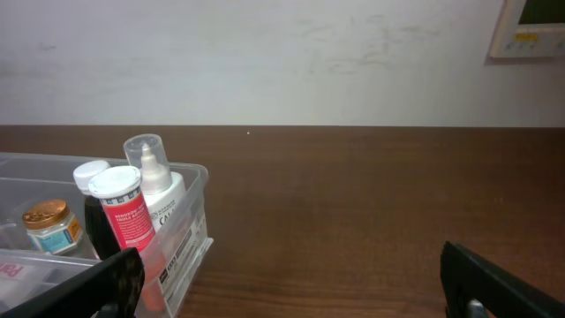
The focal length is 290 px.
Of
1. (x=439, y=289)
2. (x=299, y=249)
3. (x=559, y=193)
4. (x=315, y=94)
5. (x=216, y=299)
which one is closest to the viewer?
(x=439, y=289)

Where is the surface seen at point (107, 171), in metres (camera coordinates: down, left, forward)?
(0.010, 0.124, 0.205)

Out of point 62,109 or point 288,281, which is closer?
point 288,281

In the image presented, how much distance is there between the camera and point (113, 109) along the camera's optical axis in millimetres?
643

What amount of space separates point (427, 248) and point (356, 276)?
0.308 feet

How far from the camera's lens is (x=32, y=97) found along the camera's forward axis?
2.115 ft

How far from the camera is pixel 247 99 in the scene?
606 mm

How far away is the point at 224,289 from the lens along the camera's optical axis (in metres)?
0.277

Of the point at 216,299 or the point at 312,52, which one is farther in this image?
the point at 312,52

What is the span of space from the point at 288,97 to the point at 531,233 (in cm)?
43.9

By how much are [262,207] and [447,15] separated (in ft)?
1.515

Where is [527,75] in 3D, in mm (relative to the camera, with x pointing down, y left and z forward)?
(-155, -466, 534)

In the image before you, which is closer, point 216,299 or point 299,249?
point 216,299

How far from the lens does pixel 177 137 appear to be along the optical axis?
0.589 m

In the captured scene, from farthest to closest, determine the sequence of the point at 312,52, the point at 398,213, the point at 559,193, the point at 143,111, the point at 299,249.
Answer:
1. the point at 143,111
2. the point at 312,52
3. the point at 559,193
4. the point at 398,213
5. the point at 299,249

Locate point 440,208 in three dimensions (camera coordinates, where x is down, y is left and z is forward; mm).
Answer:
(66, -212, 375)

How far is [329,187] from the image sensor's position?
419mm

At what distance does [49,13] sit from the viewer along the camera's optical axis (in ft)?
1.827

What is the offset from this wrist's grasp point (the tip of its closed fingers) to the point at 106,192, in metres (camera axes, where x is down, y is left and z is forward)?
(-0.012, 0.113, 0.091)

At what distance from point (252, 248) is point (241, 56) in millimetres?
391

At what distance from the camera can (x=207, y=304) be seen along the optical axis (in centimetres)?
26.4

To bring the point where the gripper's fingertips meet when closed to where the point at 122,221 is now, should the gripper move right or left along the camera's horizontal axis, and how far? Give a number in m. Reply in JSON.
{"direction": "left", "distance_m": 0.110}

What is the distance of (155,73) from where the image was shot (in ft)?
1.956

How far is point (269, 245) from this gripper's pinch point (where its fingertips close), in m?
0.239

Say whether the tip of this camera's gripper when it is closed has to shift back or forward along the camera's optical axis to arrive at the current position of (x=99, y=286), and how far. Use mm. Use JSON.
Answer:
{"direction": "back", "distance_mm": 24}

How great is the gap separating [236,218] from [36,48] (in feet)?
1.932

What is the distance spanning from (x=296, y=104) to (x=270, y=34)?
0.147 meters
